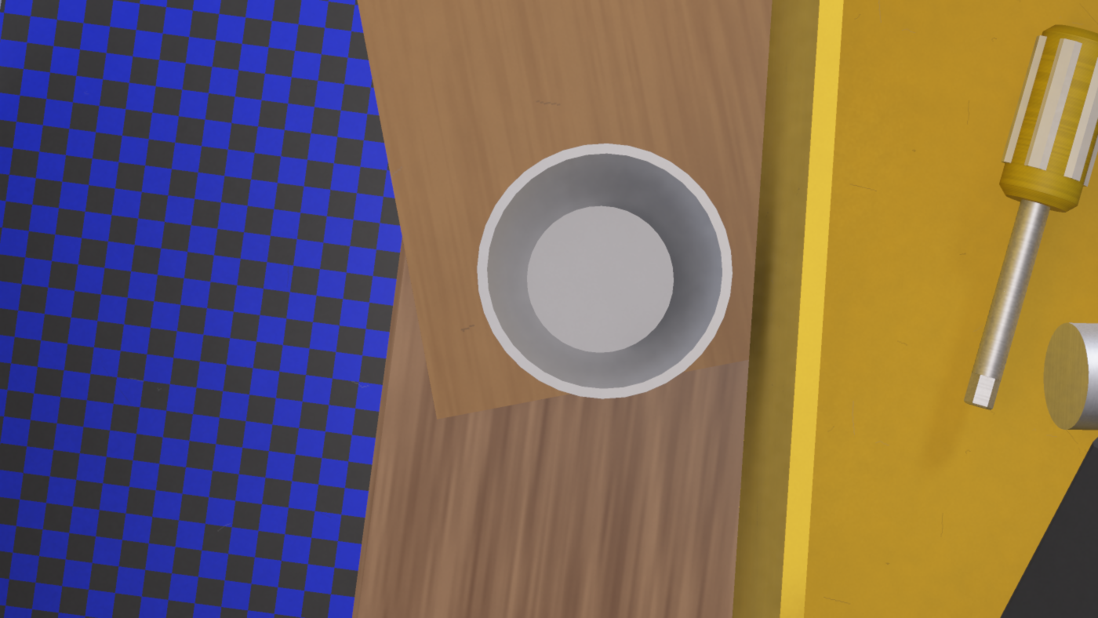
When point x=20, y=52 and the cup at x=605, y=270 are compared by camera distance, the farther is point x=20, y=52.
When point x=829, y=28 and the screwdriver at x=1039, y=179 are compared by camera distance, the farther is the screwdriver at x=1039, y=179.
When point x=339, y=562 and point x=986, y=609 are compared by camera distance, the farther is point x=339, y=562.
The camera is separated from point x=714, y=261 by 42.1 in.
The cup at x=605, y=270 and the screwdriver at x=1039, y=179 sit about 5.7 in from each other.
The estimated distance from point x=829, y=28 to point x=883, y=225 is 8.8 in.
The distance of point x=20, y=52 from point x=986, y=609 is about 36.5 in.
